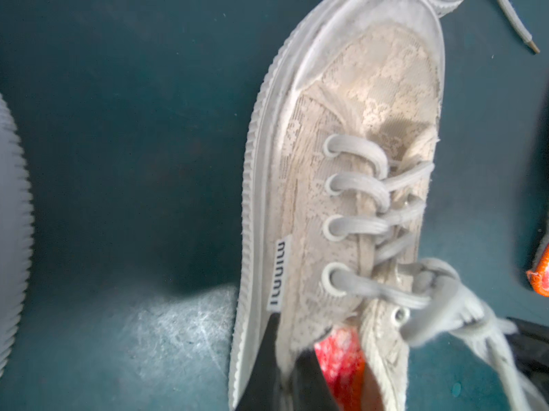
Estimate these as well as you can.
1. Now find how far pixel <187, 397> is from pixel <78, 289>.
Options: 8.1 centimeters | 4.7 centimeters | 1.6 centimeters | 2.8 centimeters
8.1 centimeters
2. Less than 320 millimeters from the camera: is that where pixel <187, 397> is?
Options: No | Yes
Yes
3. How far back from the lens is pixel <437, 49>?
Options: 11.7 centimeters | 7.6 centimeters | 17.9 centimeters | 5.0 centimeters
11.7 centimeters
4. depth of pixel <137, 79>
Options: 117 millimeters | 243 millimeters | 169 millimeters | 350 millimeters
117 millimeters
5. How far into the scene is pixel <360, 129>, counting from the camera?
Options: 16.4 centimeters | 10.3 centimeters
10.3 centimeters
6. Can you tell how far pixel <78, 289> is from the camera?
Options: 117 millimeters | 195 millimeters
117 millimeters
